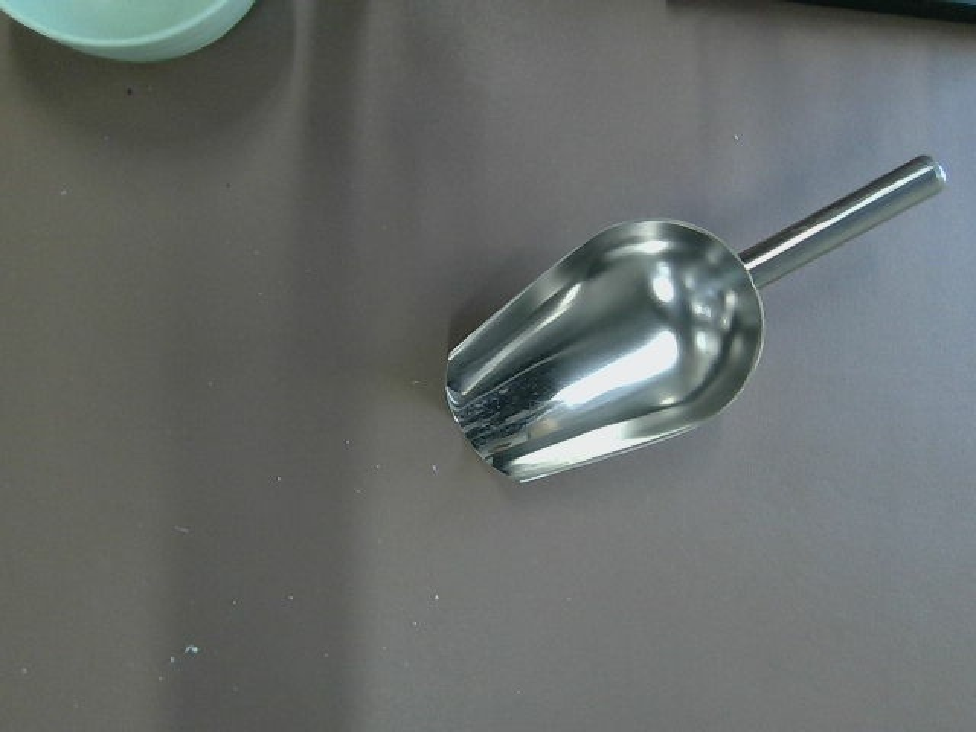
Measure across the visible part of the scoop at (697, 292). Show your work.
Real size ≈ 8.1 cm
Edges: (651, 221), (749, 374)
Size in pixels = √((749 − 651)² + (374 − 221)²) = 182 px
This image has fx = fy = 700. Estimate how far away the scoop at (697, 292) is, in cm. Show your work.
Distance from the camera = focal length × real size ÷ size in pixels = 700 × 8.1 ÷ 182 = 31.2 cm
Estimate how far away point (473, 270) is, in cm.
35.0
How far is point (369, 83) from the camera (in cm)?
34.9
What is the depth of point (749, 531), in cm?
35.4
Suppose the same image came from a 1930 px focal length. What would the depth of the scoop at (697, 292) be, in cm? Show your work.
Distance from the camera = focal length × real size ÷ size in pixels = 1930 × 8.1 ÷ 182 = 85.9 cm
